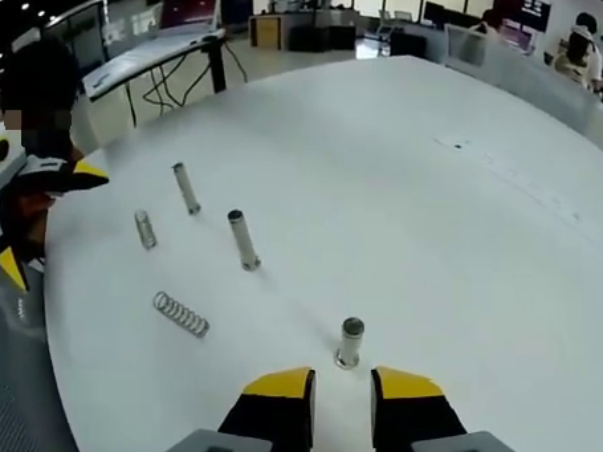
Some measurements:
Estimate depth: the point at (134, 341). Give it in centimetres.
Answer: 19.0 cm
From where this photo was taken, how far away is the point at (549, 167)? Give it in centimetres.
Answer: 35.8 cm
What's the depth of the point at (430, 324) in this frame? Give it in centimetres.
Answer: 18.9 cm
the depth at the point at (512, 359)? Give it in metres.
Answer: 0.155 m
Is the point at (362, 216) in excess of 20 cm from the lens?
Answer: yep
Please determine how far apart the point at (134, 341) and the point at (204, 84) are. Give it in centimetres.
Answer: 298.5 cm
